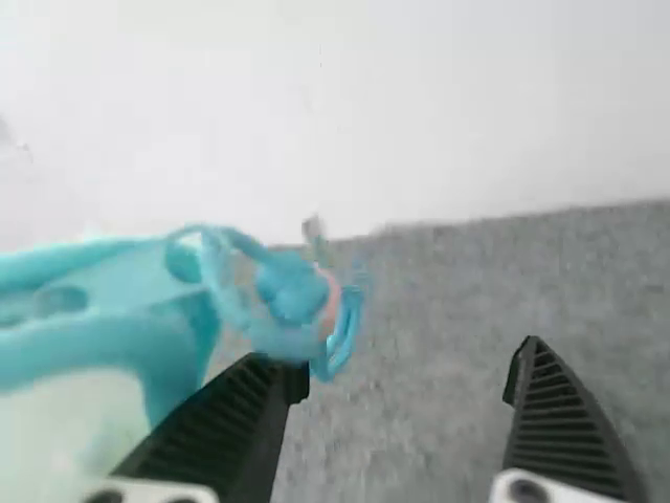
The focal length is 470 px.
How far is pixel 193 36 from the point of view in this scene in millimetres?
415

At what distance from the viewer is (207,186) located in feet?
1.735

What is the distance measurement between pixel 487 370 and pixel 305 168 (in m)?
0.270

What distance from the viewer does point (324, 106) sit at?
0.436 metres

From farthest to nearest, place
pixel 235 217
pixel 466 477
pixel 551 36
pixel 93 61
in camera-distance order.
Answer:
pixel 235 217, pixel 93 61, pixel 551 36, pixel 466 477

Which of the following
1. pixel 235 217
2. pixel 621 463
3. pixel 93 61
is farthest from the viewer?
pixel 235 217

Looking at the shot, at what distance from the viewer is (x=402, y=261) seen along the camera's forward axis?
448mm

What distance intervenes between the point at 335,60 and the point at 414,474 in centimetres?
32.5

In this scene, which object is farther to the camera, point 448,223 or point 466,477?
point 448,223

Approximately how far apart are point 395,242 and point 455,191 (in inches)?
3.05

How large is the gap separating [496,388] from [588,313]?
0.287 feet

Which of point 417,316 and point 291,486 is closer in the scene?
point 291,486

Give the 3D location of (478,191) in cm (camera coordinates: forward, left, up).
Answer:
(45.6, -12.8, 5.9)

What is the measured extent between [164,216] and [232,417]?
524 millimetres

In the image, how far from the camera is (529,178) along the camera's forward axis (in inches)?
17.16

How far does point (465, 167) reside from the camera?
44.5 centimetres

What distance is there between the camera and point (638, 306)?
0.326m

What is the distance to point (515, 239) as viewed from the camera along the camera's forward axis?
419mm

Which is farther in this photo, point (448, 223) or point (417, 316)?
point (448, 223)

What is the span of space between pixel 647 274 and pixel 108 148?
0.527 m

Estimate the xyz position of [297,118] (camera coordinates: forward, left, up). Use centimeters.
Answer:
(45.0, 4.6, 12.7)

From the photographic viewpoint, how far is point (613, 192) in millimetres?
416

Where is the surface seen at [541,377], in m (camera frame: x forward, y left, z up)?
(0.101, -0.042, -0.027)
